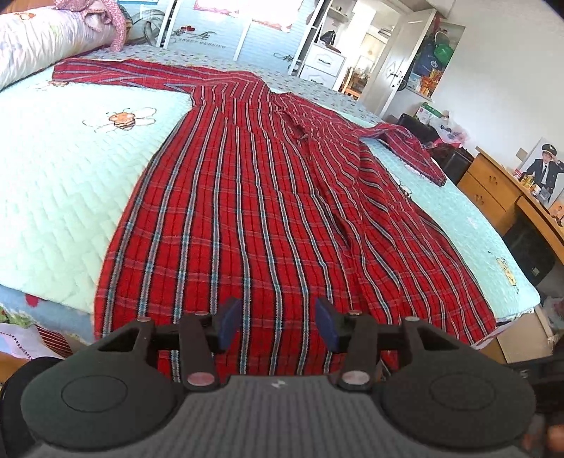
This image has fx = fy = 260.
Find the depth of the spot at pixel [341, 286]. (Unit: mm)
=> Around 227 mm.
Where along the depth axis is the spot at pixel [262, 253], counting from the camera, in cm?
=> The camera is 22.0 cm from the spot at pixel [262, 253].
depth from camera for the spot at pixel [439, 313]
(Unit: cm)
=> About 25.2 cm from the camera.
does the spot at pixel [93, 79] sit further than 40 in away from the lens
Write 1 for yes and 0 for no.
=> 0
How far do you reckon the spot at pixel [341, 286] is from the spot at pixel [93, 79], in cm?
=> Estimated: 68.9 cm.
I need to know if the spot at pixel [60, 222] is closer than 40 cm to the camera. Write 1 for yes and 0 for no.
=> 1
